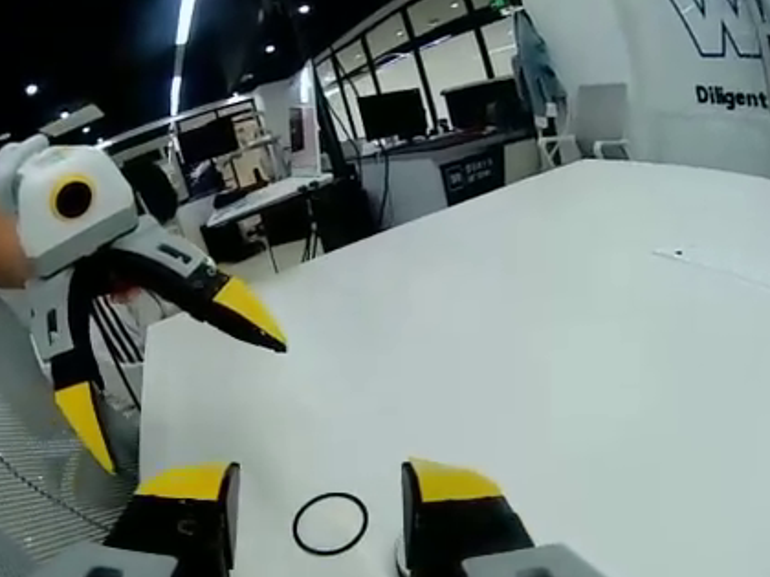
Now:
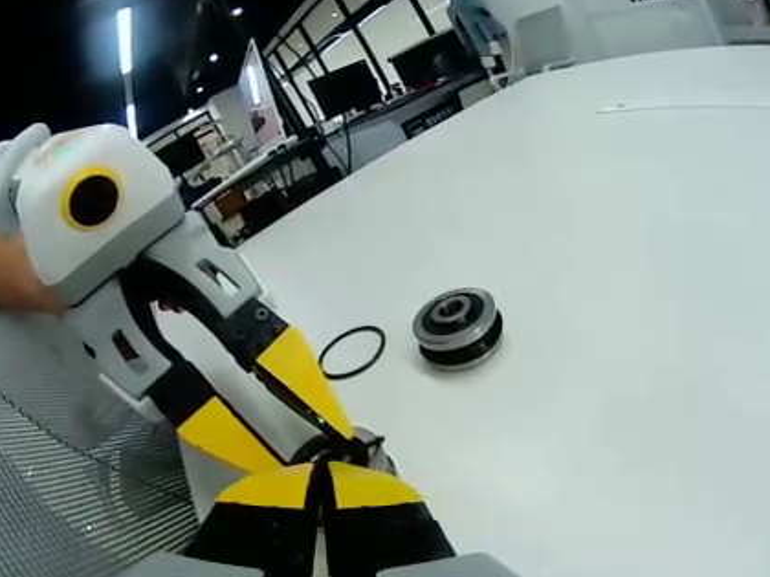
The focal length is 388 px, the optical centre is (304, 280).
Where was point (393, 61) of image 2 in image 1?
[446, 95]
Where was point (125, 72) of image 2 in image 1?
[179, 43]
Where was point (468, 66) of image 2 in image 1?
[520, 122]
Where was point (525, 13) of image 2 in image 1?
[589, 82]
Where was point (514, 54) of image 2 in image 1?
[568, 119]
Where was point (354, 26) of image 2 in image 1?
[416, 49]
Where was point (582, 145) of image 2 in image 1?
[631, 302]
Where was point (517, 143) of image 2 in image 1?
[563, 267]
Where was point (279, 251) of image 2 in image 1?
[285, 318]
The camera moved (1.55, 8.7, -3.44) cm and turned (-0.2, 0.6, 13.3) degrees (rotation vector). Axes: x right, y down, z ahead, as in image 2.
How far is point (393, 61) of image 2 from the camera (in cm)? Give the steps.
Match in image 1: (446, 95)
Lens distortion: too large to triangulate
Estimated depth ≈ 295.6 cm
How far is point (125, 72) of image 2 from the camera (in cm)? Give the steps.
Match in image 1: (179, 43)
Lens distortion: too large to triangulate
Estimated depth ≈ 309.0 cm
